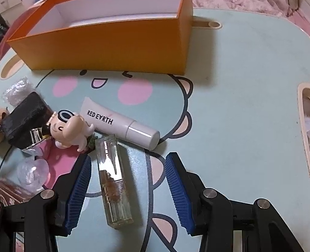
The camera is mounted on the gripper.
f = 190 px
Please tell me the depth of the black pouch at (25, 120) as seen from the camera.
Its depth is about 15.4 cm.
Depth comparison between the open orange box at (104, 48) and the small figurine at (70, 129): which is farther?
The farther one is the open orange box.
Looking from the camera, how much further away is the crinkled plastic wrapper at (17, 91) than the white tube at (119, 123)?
3.0 cm, approximately.
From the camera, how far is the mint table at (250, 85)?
Somewhere near 16.6 cm.
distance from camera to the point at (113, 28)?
It's about 14.6 cm away.
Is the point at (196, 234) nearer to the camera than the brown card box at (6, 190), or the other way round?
The nearer one is the point at (196, 234).
